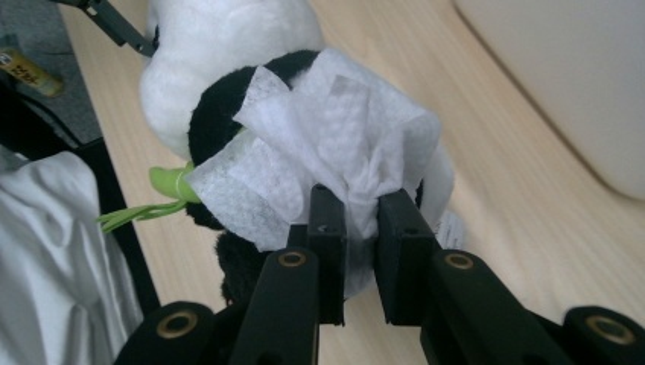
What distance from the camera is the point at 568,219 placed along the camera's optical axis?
24.2cm

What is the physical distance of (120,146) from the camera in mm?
279

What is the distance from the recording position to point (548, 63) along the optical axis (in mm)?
231

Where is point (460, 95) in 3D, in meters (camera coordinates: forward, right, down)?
(0.275, 0.116, -0.074)

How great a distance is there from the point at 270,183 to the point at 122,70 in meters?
0.28

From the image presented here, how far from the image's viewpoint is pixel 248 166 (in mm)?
99

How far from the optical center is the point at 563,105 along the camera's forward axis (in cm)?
23.7

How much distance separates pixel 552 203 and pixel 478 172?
0.189ft

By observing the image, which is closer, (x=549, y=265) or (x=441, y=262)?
(x=441, y=262)

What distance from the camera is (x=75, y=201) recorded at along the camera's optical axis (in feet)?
1.12

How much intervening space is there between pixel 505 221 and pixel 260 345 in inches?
9.65

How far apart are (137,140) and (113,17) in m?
0.12

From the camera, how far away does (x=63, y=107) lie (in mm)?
1066

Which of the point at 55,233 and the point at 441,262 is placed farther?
the point at 55,233

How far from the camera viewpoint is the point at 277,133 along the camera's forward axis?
0.311 ft

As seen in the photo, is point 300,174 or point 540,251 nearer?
point 300,174

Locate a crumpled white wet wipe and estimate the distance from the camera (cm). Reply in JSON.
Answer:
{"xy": [335, 145], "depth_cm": 9.4}

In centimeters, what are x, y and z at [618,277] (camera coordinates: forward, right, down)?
(23.0, 20.8, 6.6)
